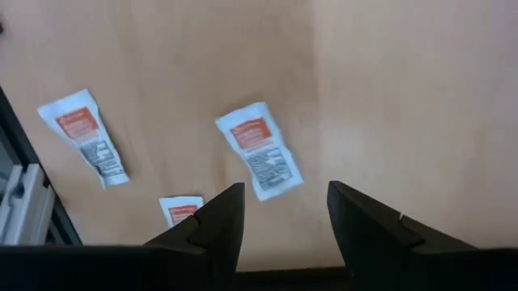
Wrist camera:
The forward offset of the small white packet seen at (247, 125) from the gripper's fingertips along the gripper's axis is 0.055 m.
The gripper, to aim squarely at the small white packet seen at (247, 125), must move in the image up.
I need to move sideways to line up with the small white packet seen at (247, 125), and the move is 0.018 m left.
